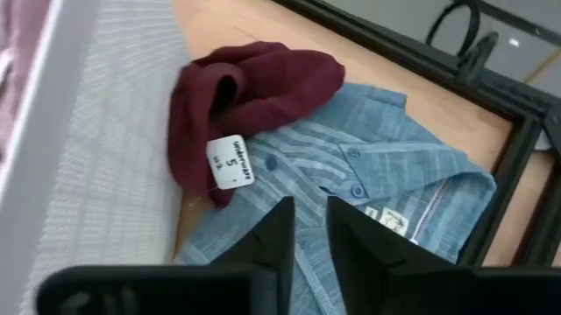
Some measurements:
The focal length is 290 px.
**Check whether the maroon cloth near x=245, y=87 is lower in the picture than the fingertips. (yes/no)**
No

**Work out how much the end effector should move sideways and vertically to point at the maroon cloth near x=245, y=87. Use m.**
Left by 0.05 meters / up by 0.02 meters

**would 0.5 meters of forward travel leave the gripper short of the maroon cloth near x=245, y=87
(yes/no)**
No

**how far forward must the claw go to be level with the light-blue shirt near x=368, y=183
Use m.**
About 0.14 meters

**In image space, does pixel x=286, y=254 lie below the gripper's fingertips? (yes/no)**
Yes

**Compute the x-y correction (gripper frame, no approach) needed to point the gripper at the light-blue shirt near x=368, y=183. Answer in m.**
Right by 0.07 meters / down by 0.06 meters

